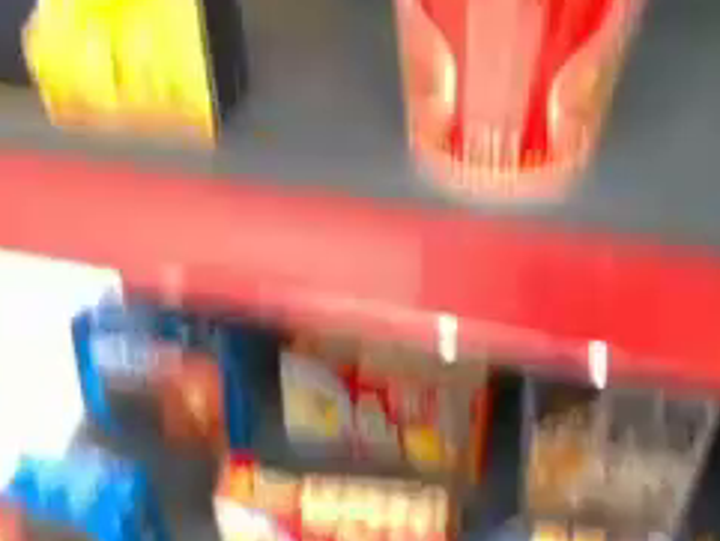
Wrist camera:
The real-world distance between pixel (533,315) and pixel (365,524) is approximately 30 cm.
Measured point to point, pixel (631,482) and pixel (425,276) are 35 cm apart.
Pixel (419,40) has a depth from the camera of 28 cm.
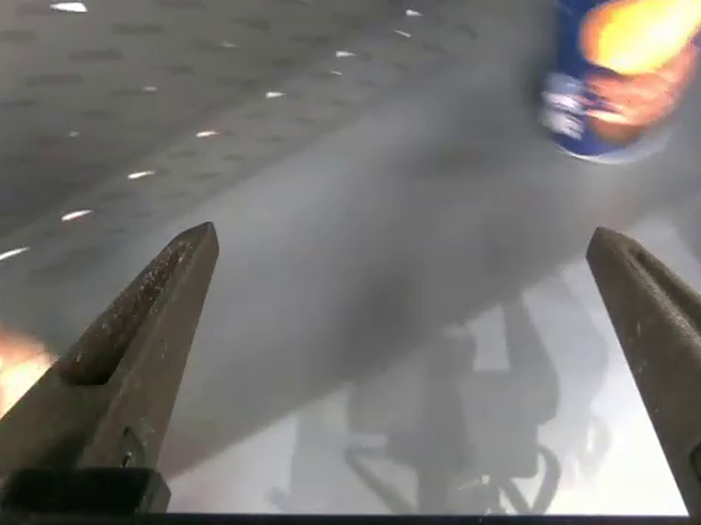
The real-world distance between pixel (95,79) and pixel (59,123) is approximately 3 cm.
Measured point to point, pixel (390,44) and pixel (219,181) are 14 cm apart.
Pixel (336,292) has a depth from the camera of 26 cm.
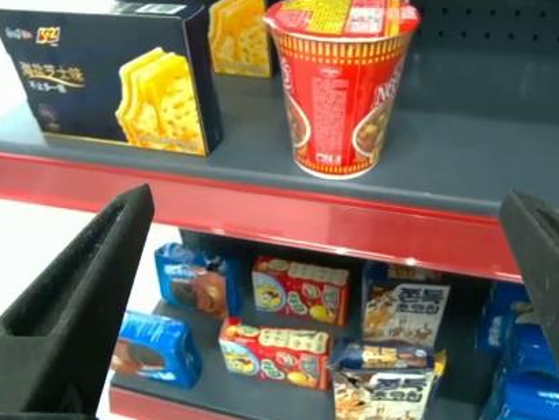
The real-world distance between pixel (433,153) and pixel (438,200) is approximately 5 cm.
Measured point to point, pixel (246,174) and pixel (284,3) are 11 cm apart.
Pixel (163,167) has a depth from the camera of 33 cm.
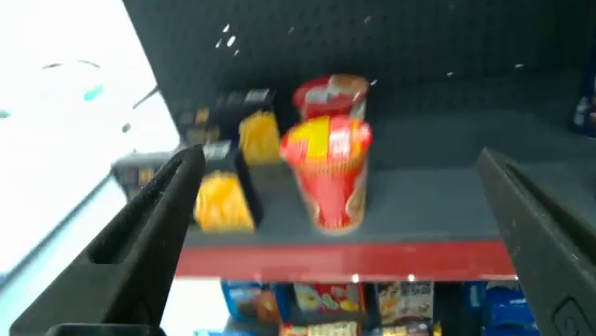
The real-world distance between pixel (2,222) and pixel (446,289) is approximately 217 cm.
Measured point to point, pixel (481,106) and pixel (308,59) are 30 cm apart.
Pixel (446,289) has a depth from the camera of 70 cm.
